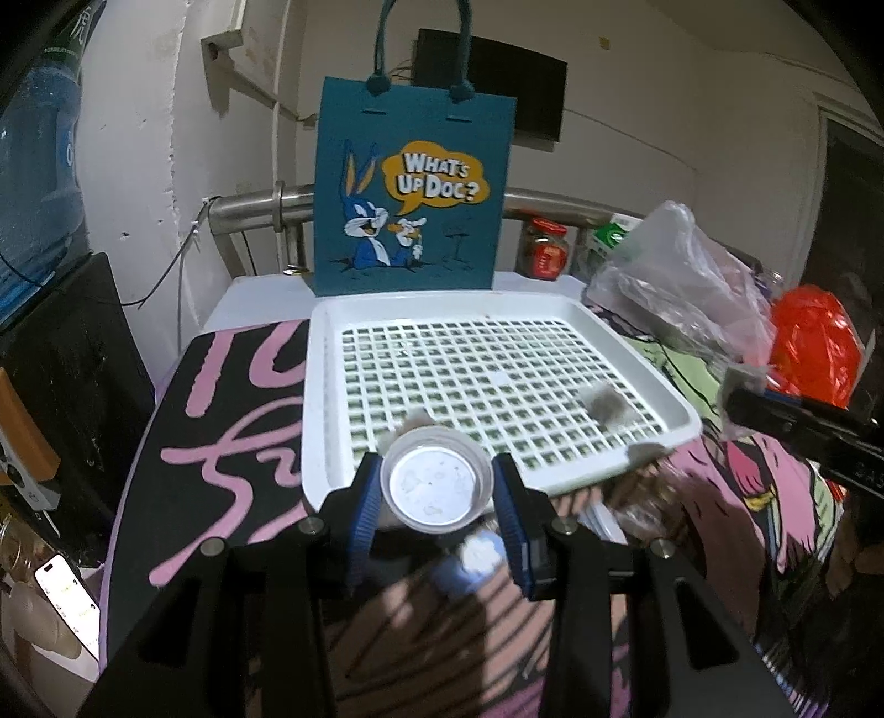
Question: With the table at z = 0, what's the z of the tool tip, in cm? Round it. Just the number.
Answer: 8

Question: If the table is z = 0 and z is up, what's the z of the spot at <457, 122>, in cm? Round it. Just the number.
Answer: 24

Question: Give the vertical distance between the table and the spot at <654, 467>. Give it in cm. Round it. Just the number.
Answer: 0

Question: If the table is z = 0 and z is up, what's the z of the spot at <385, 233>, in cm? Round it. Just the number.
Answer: 8

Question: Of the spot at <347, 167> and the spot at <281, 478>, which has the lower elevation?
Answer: spot at <281, 478>

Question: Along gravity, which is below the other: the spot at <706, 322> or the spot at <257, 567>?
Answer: spot at <706, 322>

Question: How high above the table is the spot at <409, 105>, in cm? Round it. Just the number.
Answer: 25

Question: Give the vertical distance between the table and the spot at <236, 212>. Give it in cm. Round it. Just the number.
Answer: 11

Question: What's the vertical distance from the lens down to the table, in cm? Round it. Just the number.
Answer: 19

